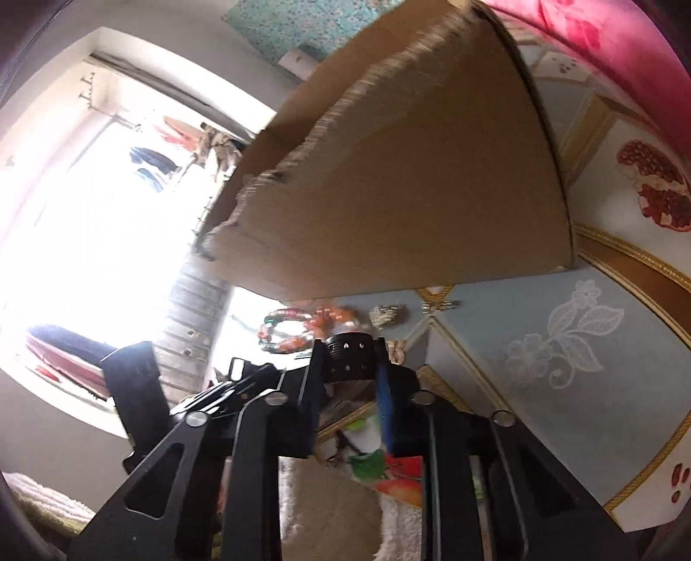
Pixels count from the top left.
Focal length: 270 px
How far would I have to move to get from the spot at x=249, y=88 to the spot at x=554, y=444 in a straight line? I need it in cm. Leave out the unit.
205.3
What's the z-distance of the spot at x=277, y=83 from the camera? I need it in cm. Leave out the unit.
151.6
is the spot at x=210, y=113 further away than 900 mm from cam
Yes.
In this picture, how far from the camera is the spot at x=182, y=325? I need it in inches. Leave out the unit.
80.9
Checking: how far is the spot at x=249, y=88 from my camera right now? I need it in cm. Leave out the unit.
134.8
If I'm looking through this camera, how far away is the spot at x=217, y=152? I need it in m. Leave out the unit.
1.717
